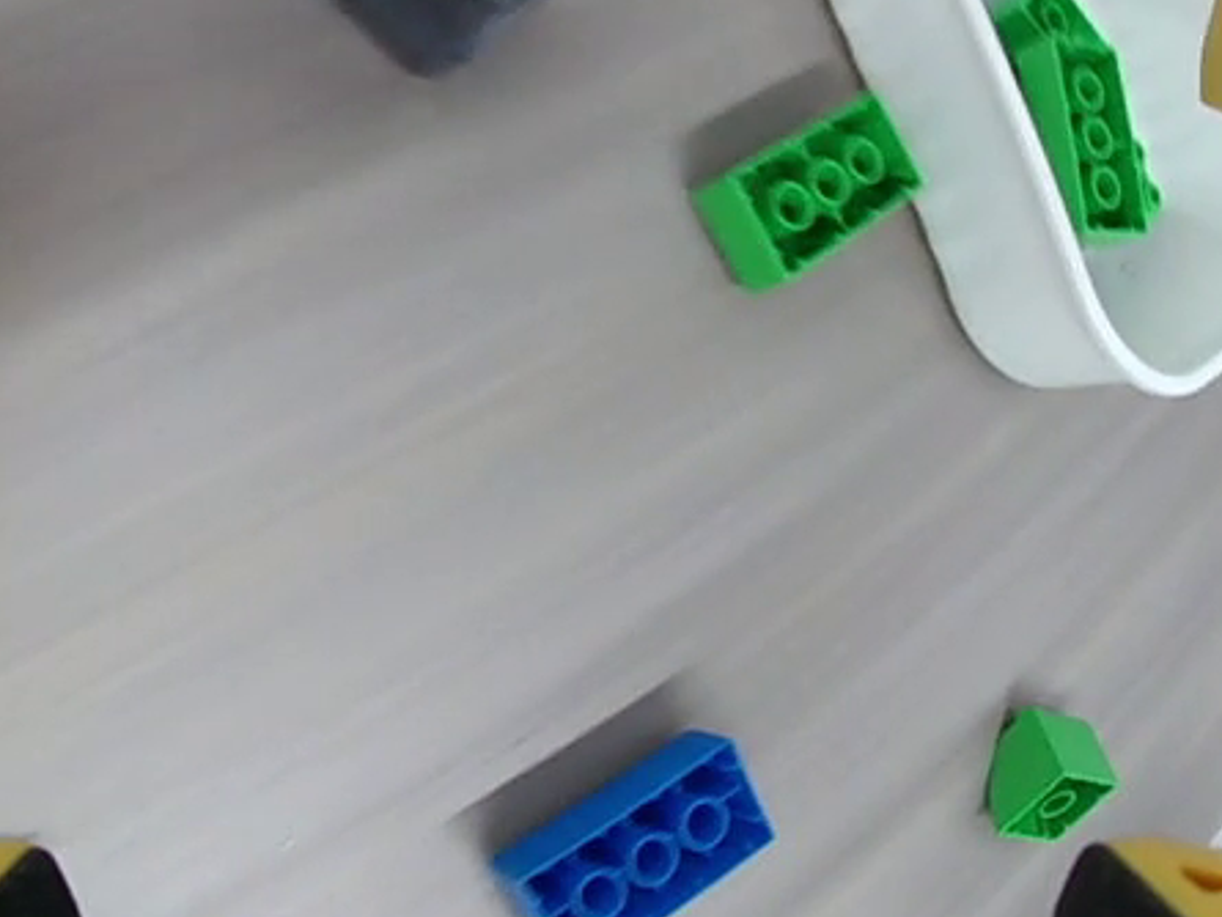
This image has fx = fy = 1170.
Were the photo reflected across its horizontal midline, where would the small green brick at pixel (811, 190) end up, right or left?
right

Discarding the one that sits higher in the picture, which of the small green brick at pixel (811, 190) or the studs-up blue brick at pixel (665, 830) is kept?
the studs-up blue brick

